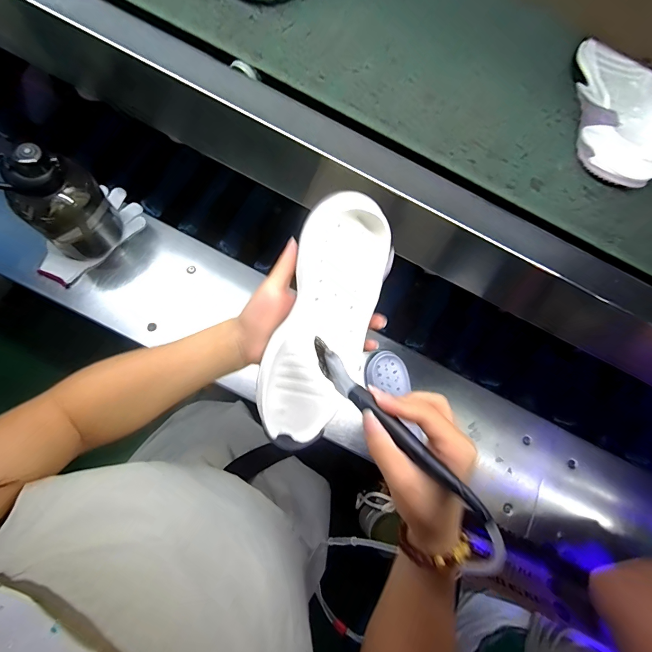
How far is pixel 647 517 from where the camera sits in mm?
650

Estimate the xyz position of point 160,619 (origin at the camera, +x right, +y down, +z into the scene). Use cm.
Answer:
(-8.1, 14.3, 17.3)

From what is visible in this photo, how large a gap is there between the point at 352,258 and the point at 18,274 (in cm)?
57.6

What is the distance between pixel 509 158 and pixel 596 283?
148mm

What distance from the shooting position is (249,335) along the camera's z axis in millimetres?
326

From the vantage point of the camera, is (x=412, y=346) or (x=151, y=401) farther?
(x=412, y=346)

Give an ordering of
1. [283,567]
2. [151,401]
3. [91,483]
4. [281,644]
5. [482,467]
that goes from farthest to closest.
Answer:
[482,467] → [151,401] → [283,567] → [91,483] → [281,644]

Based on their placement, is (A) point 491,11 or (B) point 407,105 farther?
(A) point 491,11

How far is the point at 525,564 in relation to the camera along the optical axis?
0.729m

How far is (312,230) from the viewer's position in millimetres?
311

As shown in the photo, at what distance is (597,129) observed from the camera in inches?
13.68

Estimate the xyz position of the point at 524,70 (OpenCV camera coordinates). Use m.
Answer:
(0.216, -0.278, 0.385)

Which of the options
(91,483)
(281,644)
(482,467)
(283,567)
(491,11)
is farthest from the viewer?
(482,467)

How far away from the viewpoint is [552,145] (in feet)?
1.203

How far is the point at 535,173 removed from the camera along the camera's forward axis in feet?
1.166

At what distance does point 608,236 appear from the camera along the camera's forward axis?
0.349 metres

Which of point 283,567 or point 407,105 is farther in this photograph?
point 407,105

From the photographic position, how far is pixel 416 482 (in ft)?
0.779

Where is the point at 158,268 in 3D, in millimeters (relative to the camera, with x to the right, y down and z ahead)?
(-303, -103, 640)

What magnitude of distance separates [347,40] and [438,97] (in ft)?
0.352

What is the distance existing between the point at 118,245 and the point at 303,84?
456 mm

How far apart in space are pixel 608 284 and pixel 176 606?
0.413m

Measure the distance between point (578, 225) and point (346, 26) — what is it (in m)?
0.307
